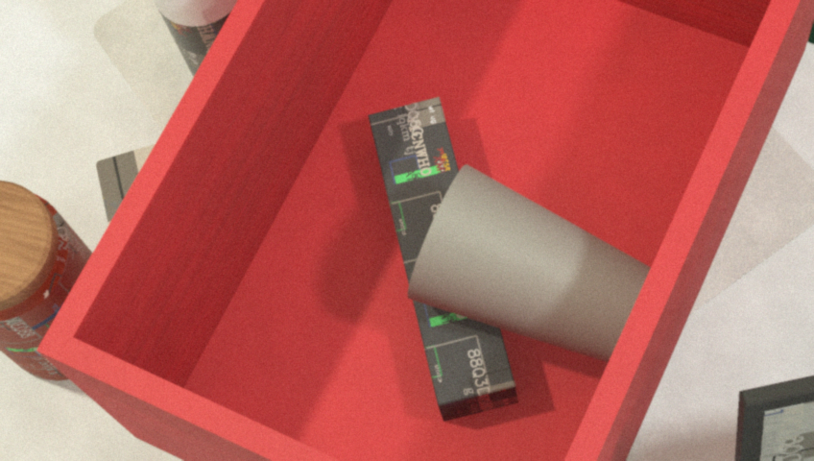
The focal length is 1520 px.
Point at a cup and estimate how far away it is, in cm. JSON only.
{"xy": [524, 269], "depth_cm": 77.6}
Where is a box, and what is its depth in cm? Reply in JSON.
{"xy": [414, 203], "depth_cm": 86.7}
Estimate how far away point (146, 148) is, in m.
0.94
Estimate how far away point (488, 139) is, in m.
0.92
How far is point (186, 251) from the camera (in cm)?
80.5
